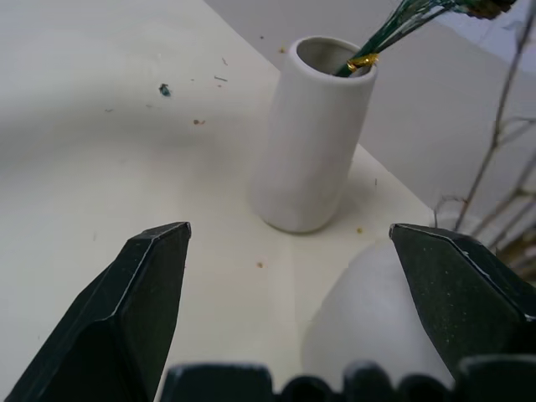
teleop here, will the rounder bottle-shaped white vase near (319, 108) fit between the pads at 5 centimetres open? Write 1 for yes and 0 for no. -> 0
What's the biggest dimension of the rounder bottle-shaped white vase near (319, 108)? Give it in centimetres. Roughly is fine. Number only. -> 15
